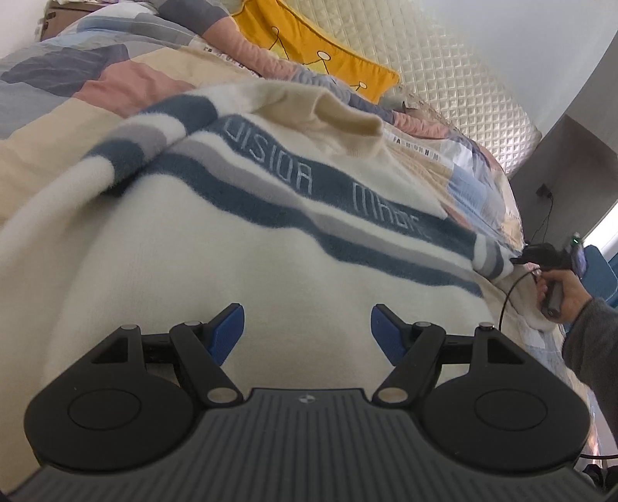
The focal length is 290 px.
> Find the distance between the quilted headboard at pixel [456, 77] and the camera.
I'd say 103.7cm.
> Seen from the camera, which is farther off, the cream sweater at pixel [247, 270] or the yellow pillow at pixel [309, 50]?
That would be the yellow pillow.
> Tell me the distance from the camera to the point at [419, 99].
Somewhere near 110.3cm.
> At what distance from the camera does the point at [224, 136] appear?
Roughly 27.7cm.
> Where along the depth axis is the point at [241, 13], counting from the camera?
About 73.6cm from the camera.
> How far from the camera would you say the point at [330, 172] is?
Around 38.8cm.
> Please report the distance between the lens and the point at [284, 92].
The point at [284, 92] sits about 39.9cm away.
